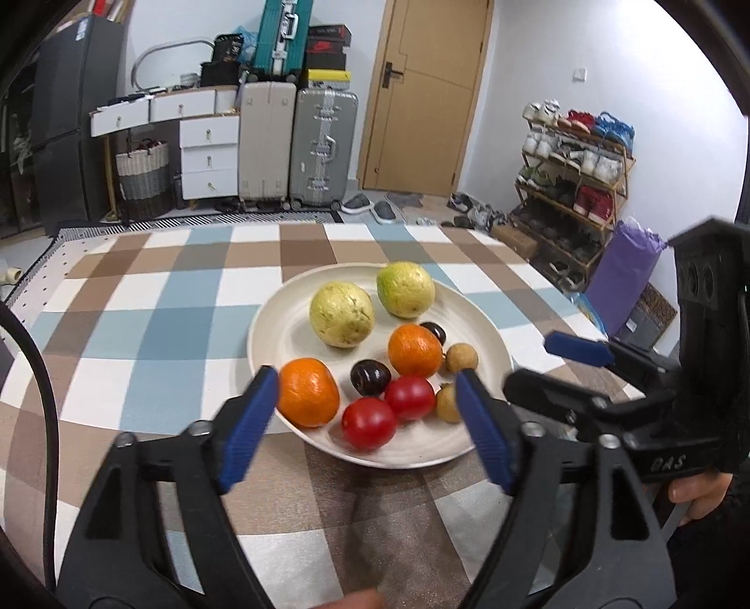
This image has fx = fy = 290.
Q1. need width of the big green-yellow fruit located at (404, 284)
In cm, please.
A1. 5.4

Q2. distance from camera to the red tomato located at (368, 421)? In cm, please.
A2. 16.2

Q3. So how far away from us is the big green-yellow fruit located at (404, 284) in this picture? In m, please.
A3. 0.266

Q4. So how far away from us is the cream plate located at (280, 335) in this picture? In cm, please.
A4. 24.1

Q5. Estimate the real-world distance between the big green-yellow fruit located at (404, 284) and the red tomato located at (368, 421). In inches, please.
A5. 5.5

